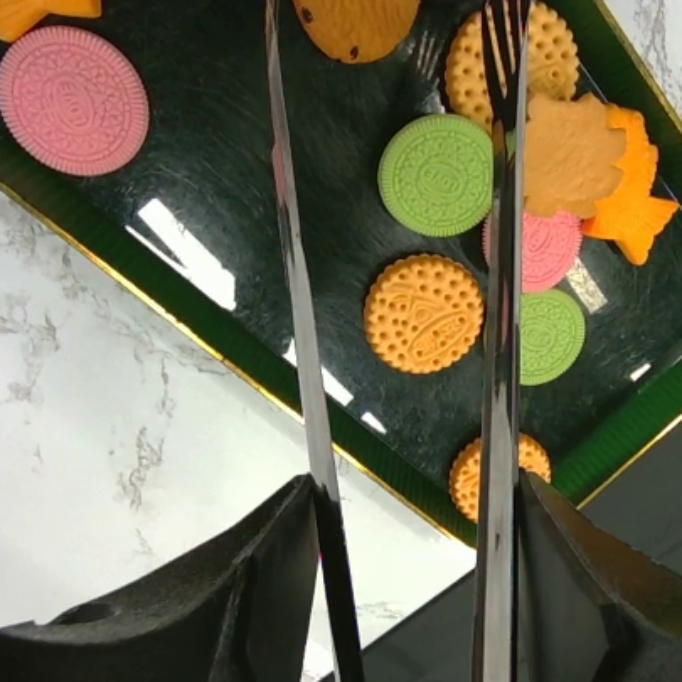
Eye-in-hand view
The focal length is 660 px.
(1) If the gripper and the pink cookie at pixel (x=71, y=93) were listed in the camera's left-to-right order, would the pink cookie come last?
Solution: no
(2) If the gripper must avoid moving toward the pink cookie, should it shift left or right in the camera image?
Solution: right
(3) If this photo were cut into a left photo and a right photo, which one, right or left, would the tray at pixel (x=177, y=224) mostly fit into?
Solution: left
